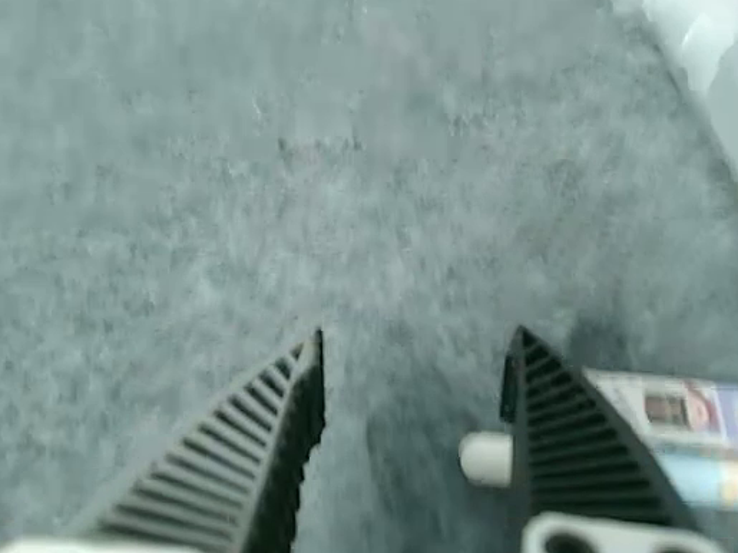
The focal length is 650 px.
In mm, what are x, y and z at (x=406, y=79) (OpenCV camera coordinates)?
(13, -71, 229)

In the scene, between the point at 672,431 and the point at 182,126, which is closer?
the point at 672,431

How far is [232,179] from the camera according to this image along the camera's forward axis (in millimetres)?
214

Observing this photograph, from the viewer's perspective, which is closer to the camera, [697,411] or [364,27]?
[697,411]

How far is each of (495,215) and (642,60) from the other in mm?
87

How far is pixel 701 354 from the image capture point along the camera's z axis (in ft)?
0.571

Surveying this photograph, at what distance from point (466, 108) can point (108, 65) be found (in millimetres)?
133

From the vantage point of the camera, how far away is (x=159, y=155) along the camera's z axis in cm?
22.0

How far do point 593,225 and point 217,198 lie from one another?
11.9 cm

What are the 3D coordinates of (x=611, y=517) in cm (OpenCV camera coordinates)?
(3.1, 3.0, 8.2)

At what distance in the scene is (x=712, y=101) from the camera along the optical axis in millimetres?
209

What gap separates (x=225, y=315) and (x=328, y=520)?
6.5cm

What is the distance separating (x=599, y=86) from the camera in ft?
0.730

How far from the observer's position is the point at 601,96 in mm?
220

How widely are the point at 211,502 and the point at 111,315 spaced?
0.400 feet

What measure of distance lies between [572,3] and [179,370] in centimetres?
19.2

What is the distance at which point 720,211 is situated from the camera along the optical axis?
19.4cm

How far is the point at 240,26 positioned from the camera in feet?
0.802

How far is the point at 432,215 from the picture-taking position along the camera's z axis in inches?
7.92

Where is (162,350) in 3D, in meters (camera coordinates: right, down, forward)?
(-0.059, 0.021, 0.188)

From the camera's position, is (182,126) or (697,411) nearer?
(697,411)
